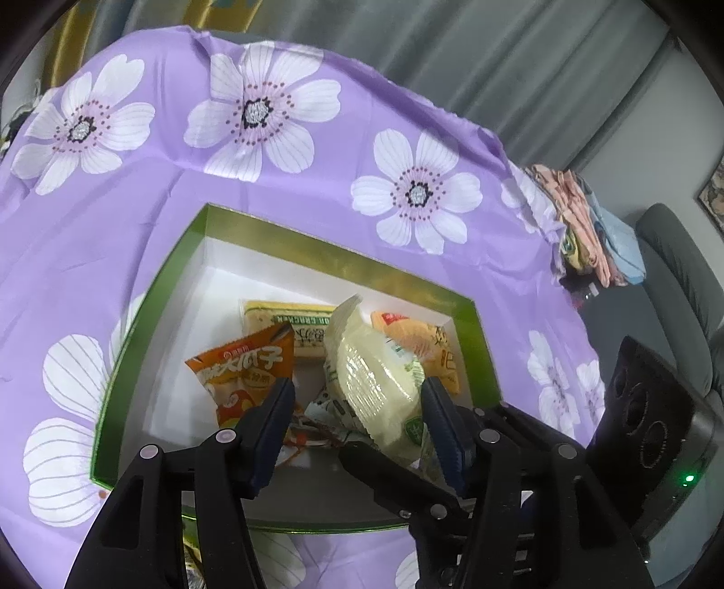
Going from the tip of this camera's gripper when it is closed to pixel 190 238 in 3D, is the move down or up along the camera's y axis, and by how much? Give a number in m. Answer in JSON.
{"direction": "up", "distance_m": 0.084}

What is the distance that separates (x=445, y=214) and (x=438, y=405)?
441 millimetres

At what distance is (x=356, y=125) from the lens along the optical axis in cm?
35.3

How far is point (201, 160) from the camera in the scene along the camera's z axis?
317mm

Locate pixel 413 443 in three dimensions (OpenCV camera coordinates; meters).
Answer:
(0.023, 0.056, 0.106)

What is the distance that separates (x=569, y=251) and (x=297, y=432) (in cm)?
73.3

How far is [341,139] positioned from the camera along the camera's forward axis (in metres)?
0.359

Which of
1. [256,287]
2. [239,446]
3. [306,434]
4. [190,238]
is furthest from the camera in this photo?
[256,287]

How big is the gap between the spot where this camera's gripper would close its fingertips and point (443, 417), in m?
0.051

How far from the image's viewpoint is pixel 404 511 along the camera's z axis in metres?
0.084

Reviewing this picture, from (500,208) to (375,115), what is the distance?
0.296 metres

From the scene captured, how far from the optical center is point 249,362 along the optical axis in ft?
0.482

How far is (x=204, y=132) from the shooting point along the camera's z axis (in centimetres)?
28.6

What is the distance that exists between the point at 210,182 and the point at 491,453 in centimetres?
38.9

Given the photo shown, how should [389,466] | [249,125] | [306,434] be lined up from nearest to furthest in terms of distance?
[389,466] < [306,434] < [249,125]

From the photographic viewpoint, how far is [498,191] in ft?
1.517

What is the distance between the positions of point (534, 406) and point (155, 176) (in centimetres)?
60.6

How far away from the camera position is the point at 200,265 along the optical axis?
0.706 ft

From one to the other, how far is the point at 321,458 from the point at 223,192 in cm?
31.4

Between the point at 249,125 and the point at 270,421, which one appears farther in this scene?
the point at 249,125

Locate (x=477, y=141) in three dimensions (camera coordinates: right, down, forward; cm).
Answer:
(20.5, -29.1, 38.9)

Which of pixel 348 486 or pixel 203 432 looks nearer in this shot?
pixel 203 432

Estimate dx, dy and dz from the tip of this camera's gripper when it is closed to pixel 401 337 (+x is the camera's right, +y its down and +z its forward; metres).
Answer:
(0.039, -0.009, 0.123)

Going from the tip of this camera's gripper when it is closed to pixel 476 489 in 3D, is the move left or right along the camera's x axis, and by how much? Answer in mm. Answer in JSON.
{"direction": "right", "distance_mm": 34}

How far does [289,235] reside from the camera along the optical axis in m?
0.209

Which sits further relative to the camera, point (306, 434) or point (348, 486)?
point (348, 486)

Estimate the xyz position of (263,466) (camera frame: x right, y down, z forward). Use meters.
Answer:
(-0.029, 0.047, 0.071)
